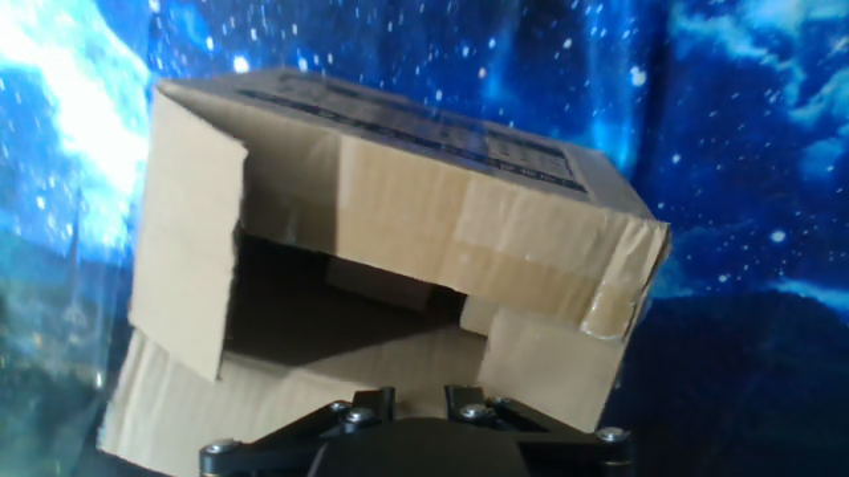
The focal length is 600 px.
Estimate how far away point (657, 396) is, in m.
0.42
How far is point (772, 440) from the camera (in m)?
0.42
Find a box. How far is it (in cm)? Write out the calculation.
Location: (305, 163)
Edge pixels: (135, 257), (629, 334)
Apparent span = √((629 − 135)² + (334 − 257)²) = 500 px
Physical span ≈ 21.0 cm
Distance from the camera = focal length × physical span / apparent span = 600 × 21.0 / 500 = 25.2 cm
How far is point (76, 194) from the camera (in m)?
0.40
